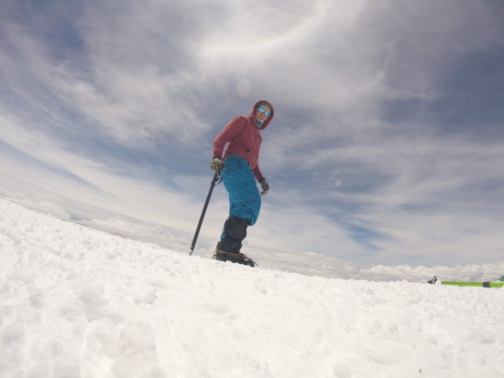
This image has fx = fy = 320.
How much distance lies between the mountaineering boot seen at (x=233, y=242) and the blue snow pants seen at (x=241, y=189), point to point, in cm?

51.2 centimetres

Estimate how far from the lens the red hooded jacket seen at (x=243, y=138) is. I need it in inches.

129.1 inches

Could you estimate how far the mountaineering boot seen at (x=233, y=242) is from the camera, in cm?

303.2 centimetres

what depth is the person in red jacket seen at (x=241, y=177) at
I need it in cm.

309.7 centimetres

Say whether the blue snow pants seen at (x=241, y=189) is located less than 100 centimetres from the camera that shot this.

nope

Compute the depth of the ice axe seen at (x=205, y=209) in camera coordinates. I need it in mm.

3400 millimetres

